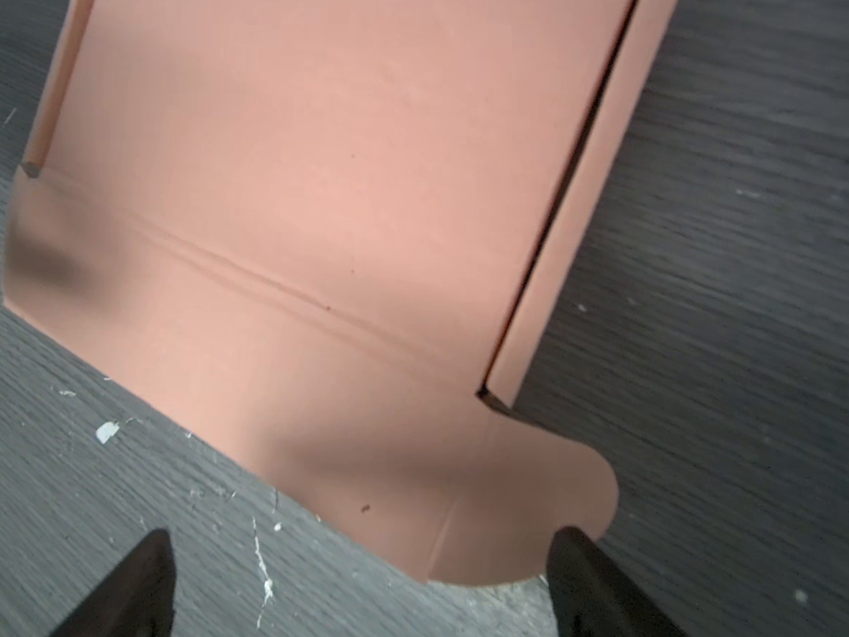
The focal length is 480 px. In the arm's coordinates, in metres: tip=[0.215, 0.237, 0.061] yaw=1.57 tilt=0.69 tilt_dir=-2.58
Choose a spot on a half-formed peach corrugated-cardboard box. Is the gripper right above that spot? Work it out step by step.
Half-formed peach corrugated-cardboard box: pixel (365, 27)
Where the gripper would land: (378, 532)
Error right in the image ≈ -0.001 m
Error up in the image ≈ 0.104 m
Image right, in the arm's axes = (cos(yaw), sin(yaw)) = (cos(1.57), sin(1.57)) = (0.001, 1.000)
Image up, in the arm's axes = (-sin(yaw), cos(yaw)) = (-1.000, 0.001)
Move = error right × image right + error up × image up = -0.001 × (0.001, 1.000) + 0.104 × (-1.000, 0.001) = (-0.104, -0.001) m
Goal = tip + move = (0.215, 0.237) + (-0.104, -0.001) = (0.111, 0.236) m
Distance to move = √((-0.104)² + (-0.001)²) = 0.104 m
Lined up (within 0.02 m)? 0.104 ≥ 0.02, so no
